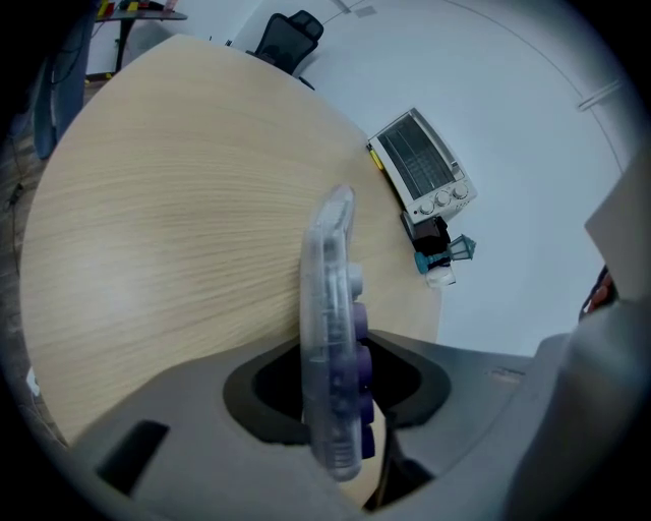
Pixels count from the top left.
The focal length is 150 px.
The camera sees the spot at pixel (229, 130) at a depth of 11.6 centimeters.
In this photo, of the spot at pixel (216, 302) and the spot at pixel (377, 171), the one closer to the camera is the spot at pixel (216, 302).
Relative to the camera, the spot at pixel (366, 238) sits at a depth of 25.1 centimeters.
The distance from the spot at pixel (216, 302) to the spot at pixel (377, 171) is 62.9 centimeters.
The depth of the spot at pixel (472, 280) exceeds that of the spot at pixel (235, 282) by 52.0 centimeters.
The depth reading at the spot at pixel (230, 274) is 8.8 centimeters.
